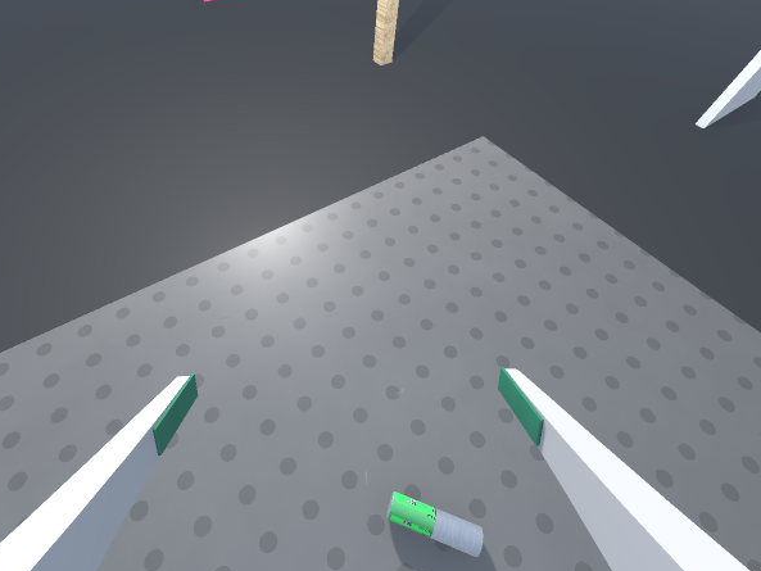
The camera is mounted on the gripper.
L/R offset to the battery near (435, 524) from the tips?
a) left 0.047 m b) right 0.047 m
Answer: b) right 0.047 m
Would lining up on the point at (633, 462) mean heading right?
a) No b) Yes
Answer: b) Yes
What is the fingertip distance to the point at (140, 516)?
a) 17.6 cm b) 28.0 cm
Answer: a) 17.6 cm
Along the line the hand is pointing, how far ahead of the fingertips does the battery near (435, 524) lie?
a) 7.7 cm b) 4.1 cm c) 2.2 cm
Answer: b) 4.1 cm
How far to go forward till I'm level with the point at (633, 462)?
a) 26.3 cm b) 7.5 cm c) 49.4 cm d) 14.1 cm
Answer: b) 7.5 cm
